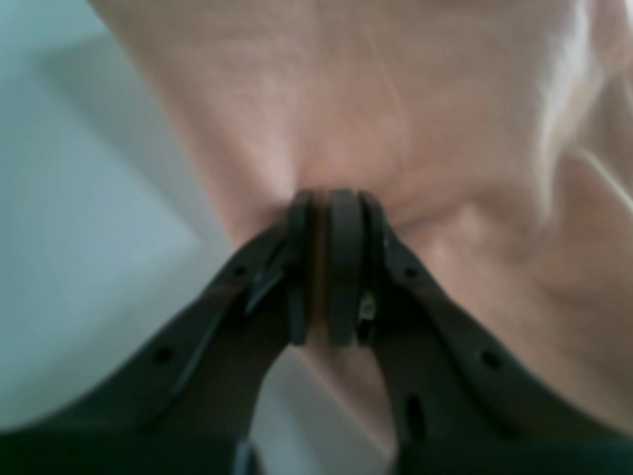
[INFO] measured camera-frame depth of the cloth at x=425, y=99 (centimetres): 14.2
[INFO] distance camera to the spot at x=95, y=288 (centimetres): 12.0
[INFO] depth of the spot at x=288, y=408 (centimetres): 12.9
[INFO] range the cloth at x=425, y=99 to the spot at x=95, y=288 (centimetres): 13.9
